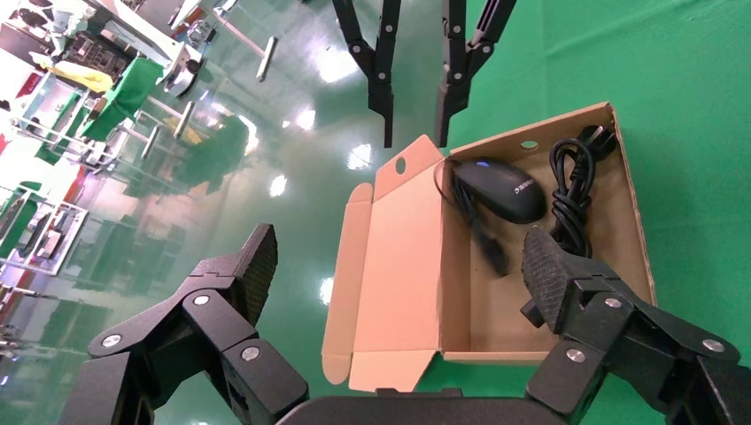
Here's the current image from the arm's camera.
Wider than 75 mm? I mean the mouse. no
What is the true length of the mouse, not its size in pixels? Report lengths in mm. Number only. 111
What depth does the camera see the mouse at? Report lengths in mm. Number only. 408
